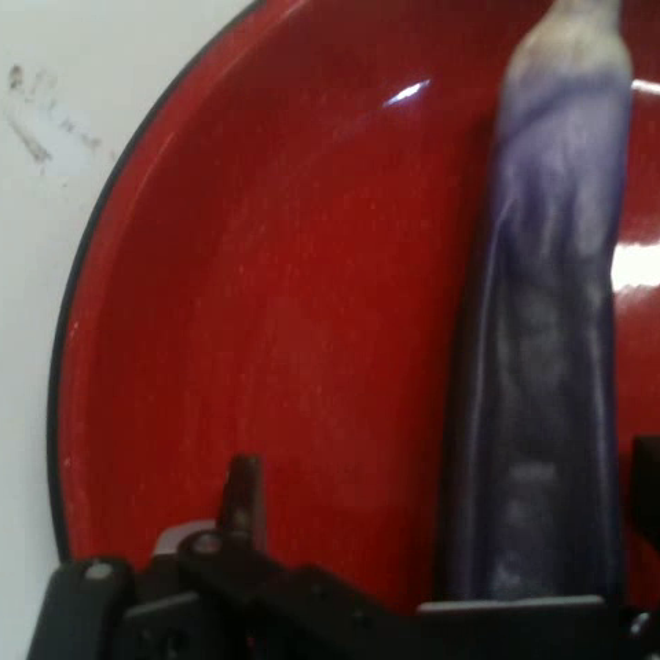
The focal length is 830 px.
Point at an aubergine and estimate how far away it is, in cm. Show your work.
Pixel: (531, 495)
Endpoints: (465, 298), (612, 300)
Size in pixels = √((612 - 465)² + (300 - 298)²) = 147 px
Physical size ≈ 3.1 cm
Depth = focal length × physical size / size in pixels = 830 × 3.1 / 147 = 17.5 cm
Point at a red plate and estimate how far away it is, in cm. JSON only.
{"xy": [263, 296], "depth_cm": 21.1}
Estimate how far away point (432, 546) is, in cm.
19.8
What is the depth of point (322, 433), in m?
0.205
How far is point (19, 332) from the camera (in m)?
0.221
